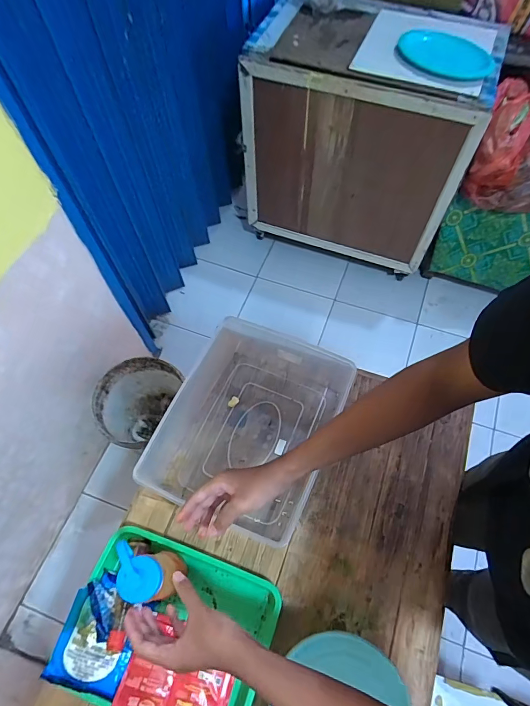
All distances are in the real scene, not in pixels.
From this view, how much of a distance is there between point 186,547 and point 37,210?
2.760 ft

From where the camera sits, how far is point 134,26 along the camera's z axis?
117.5 centimetres

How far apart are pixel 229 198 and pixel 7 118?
4.500ft

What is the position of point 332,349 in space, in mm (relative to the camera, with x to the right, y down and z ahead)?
(315, -7, 1755)

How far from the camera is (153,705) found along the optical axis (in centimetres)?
53.8

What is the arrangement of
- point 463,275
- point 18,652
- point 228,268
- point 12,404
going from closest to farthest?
point 12,404 → point 18,652 → point 463,275 → point 228,268

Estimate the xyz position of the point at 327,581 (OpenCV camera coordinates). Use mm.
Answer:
(113, 411, 647)

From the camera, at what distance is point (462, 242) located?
1.606m

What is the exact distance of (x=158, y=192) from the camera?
5.236 ft

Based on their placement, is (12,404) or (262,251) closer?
(12,404)

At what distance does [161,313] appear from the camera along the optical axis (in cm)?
183.5

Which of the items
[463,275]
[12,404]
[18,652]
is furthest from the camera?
[463,275]

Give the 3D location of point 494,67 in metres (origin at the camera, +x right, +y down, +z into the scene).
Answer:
(0.705, -0.865, 1.231)

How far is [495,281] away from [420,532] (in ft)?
4.693

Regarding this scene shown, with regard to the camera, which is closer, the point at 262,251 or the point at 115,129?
the point at 115,129

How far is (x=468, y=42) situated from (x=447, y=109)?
32.9 cm

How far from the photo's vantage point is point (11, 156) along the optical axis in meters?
0.866

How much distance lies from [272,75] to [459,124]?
607mm

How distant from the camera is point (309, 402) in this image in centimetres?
80.5

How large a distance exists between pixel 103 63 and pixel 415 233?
3.984 feet

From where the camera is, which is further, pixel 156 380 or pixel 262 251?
pixel 262 251

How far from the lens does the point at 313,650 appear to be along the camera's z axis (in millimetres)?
507

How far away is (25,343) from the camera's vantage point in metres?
1.071
